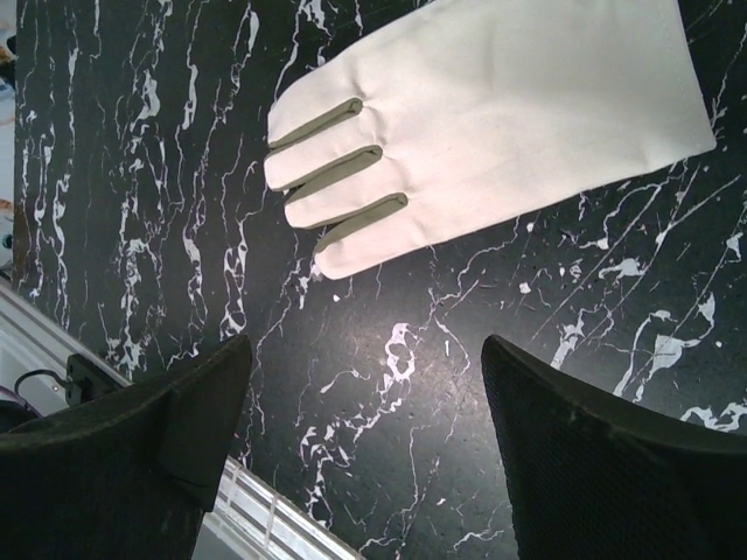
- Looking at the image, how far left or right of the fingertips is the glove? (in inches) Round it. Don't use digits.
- Two inches right.
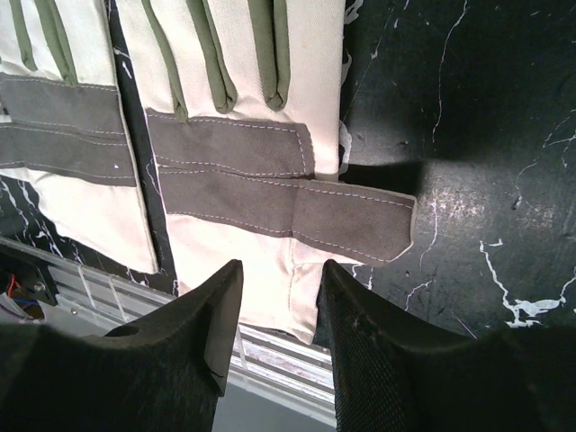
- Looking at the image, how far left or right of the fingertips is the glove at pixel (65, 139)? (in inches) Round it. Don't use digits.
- Seven inches left.
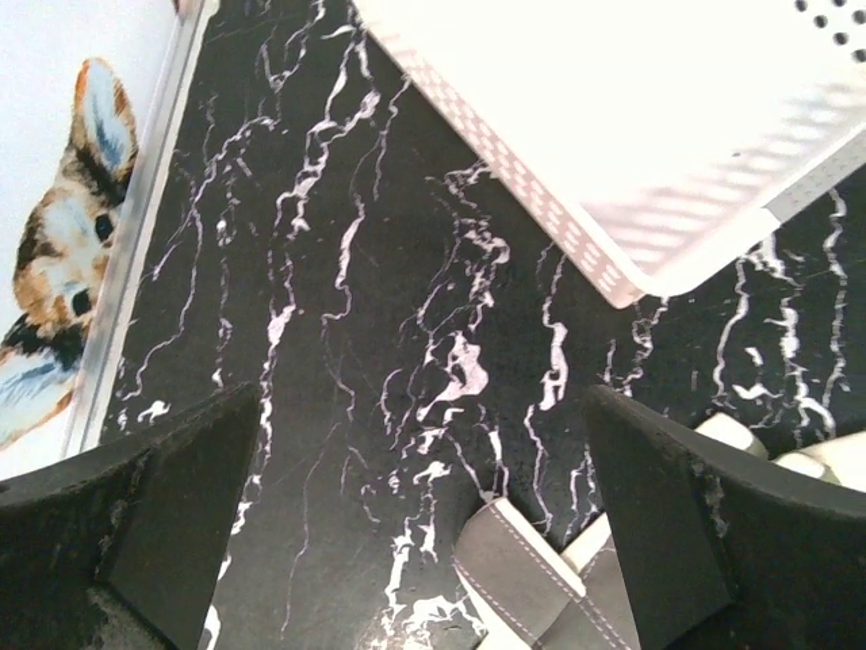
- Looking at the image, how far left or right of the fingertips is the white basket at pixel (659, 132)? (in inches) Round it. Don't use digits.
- Six inches right.
